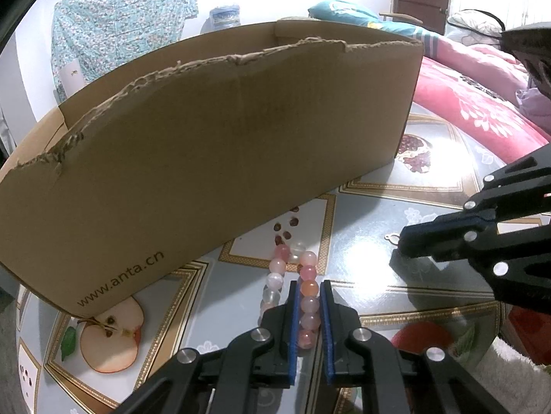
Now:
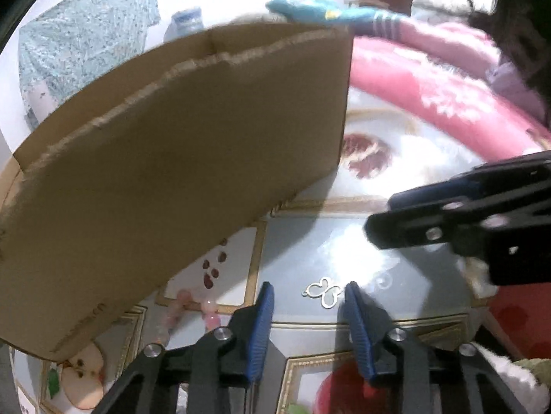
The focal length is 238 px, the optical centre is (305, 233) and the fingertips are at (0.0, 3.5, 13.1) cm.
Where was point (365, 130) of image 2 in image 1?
[415, 133]
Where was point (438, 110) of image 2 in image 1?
[475, 123]
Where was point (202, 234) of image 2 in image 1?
[274, 200]
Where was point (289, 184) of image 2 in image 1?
[355, 167]
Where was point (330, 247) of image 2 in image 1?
[392, 224]
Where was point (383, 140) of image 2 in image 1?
[431, 143]
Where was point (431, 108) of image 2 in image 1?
[469, 121]
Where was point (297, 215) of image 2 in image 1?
[362, 194]
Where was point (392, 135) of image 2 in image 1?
[438, 139]
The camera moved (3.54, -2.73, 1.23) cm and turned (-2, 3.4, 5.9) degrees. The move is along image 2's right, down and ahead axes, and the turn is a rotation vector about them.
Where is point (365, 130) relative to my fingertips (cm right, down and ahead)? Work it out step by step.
Same point in image 1: (415, 133)
Lens distortion: too large to triangulate
Depth ≈ 21.1 cm
Right of the camera ≈ 5.8 cm
Down from the camera ≈ -10.0 cm
From the fingertips = (right, down, depth) − fingertips = (5.8, -10.0, 21.1) − (0.0, 3.5, 13.1) = (5.8, -13.5, 8.0) cm
Would the fingertips close on that exact spot? no
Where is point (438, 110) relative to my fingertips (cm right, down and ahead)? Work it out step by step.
Same point in image 1: (475, 123)
Lens distortion: too large to triangulate
Depth ≈ 22.5 cm
Right of the camera ≈ 15.8 cm
Down from the camera ≈ -14.6 cm
From the fingertips = (right, down, depth) − fingertips = (15.8, -14.6, 22.5) − (0.0, 3.5, 13.1) = (15.8, -18.1, 9.4) cm
Would the fingertips close on that exact spot? no
